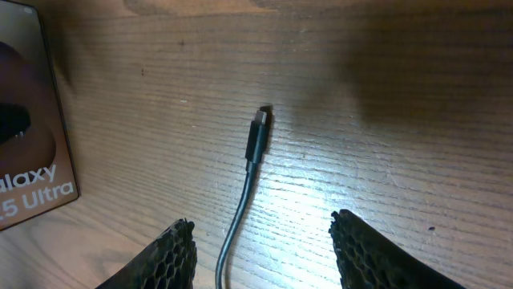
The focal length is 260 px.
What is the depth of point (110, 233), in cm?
22.8
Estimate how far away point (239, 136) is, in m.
0.157
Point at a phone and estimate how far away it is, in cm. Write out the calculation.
Location: (38, 176)
Opposite edges: (39, 18), (39, 213)
Apparent size = 213 - 18 = 195 px
Real size ≈ 15.5 cm
Distance from the camera = focal length × real size / apparent size = 260 × 15.5 / 195 = 20.7 cm
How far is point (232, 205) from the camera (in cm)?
17.0
